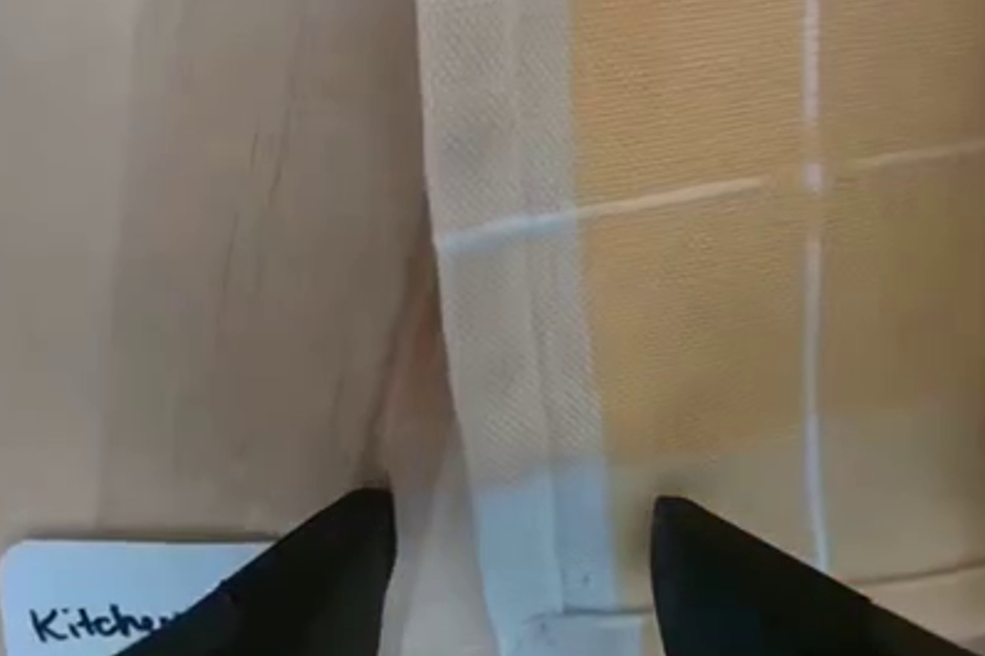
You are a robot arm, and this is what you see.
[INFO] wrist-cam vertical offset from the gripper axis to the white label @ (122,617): Down 9 millimeters
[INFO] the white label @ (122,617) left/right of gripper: Left
